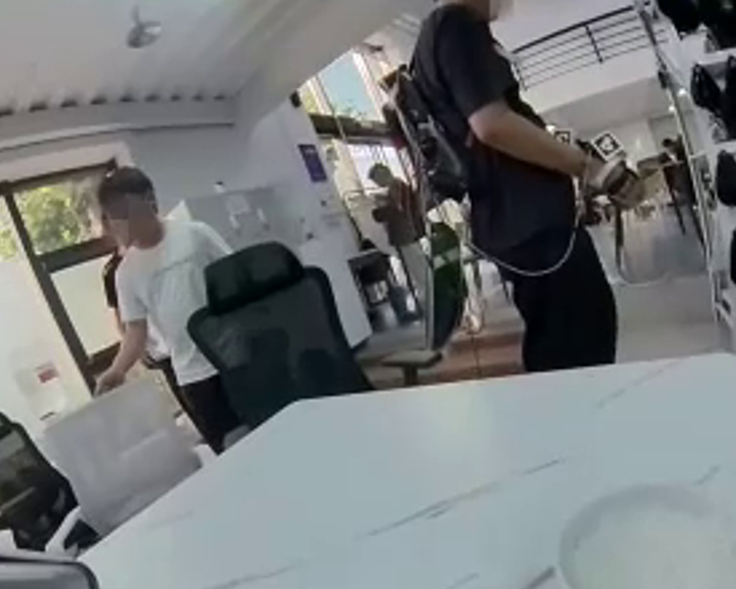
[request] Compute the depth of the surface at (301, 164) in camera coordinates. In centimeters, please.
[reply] about 457.4 centimeters
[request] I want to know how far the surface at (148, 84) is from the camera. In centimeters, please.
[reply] about 297.7 centimeters
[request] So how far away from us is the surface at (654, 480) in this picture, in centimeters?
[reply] about 24.7 centimeters
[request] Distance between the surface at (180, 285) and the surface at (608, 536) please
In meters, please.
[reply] about 1.530 meters
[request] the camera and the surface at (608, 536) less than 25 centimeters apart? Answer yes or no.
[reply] yes
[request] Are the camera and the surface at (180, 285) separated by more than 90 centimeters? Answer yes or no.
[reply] yes
